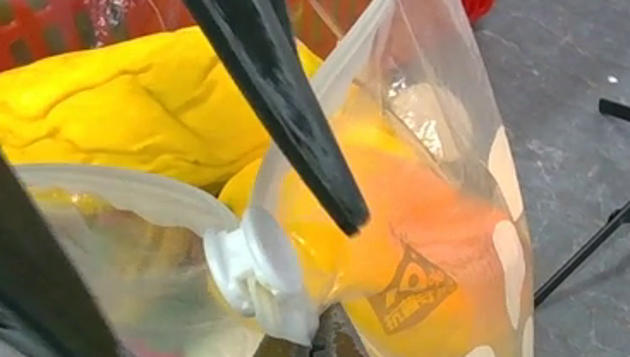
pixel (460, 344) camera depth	17.4 cm
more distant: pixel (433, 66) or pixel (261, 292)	pixel (433, 66)
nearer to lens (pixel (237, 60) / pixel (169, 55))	pixel (237, 60)
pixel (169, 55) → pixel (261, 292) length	11.3 cm
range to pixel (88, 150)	20.4 cm
